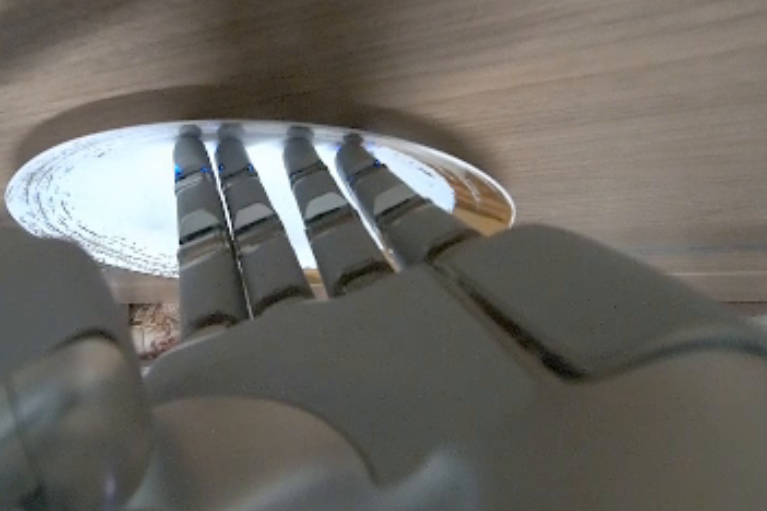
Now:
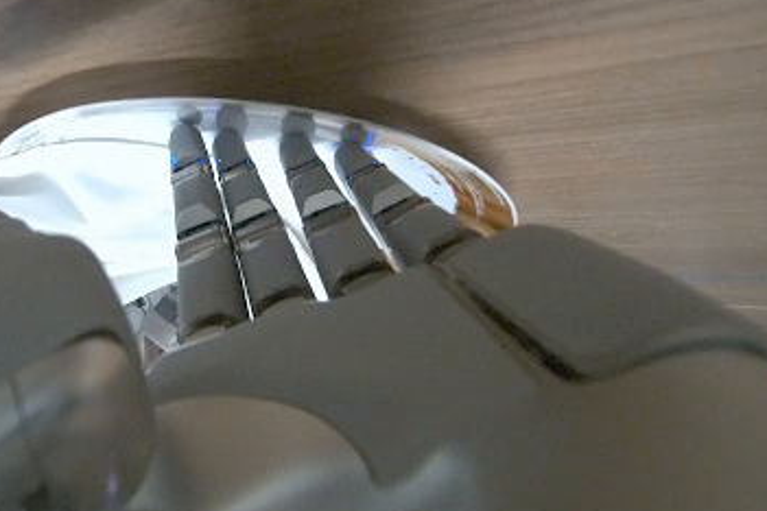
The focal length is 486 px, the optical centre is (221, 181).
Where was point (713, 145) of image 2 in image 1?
[569, 144]
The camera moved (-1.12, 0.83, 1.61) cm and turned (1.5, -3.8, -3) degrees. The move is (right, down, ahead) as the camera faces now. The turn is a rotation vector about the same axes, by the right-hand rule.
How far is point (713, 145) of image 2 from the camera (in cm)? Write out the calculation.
Same point in image 1: (569, 144)
Lens distortion: small
Corrected for the turn = (569, 144) rotated by (-1.5, 3.8, 3) degrees = (621, 175)
Disparity in x = 621 - 713 = -92 px
Pixels from centre = 621 - 221 = 400 px
Depth = (focal length * move right - pixels from centre * move ahead) / disparity = (486 * (-1.12) - 400 * 1.61) / (-92) = (-544.32 - 644) / (-92) = -1188.32 / (-92) = 12.9 cm
